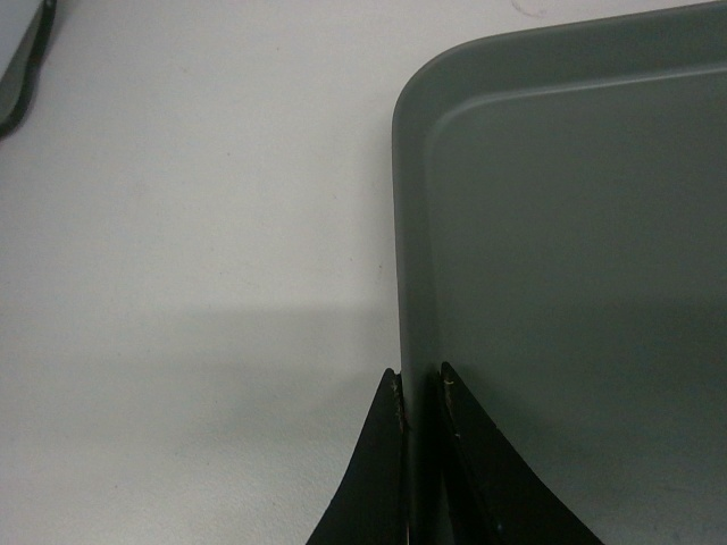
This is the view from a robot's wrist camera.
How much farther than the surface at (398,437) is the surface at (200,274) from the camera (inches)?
2.5 in
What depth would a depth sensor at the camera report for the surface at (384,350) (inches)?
4.5 in
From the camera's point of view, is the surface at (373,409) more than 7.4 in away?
No
